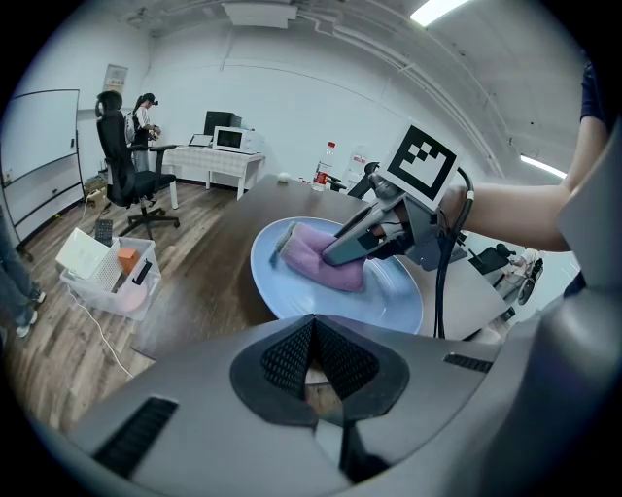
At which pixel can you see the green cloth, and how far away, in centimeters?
green cloth not visible

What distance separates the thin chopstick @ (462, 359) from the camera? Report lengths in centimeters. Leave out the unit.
no thin chopstick in this image

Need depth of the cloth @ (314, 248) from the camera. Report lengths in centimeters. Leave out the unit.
19.9

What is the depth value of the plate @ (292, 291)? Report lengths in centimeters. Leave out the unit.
16.7

